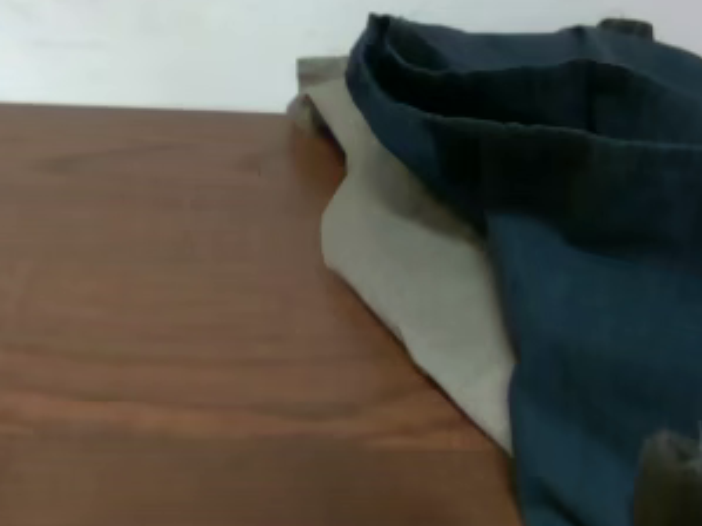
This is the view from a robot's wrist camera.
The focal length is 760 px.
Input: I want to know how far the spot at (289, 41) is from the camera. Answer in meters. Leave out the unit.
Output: 0.562
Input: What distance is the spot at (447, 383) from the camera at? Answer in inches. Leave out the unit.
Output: 13.7
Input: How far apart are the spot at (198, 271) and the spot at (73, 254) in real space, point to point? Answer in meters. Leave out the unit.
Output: 0.072
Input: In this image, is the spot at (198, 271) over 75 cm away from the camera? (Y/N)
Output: N
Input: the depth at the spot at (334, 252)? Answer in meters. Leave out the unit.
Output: 0.414
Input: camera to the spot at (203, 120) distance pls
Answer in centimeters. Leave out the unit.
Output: 57.8
